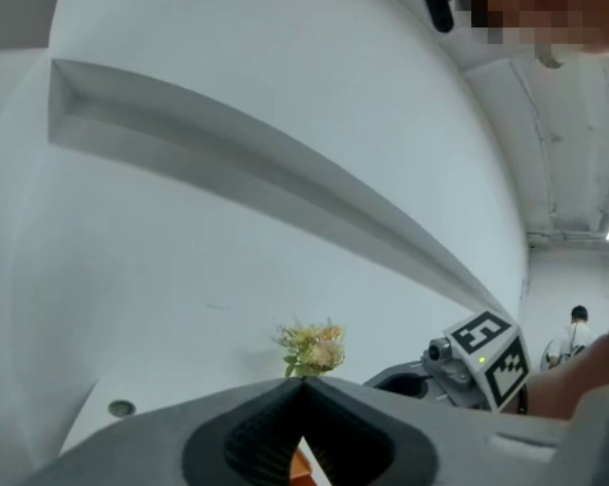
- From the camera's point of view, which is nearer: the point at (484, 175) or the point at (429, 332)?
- Looks like the point at (429, 332).
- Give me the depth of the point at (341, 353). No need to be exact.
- Approximately 0.48 meters.
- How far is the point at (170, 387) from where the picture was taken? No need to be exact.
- Around 0.43 meters.
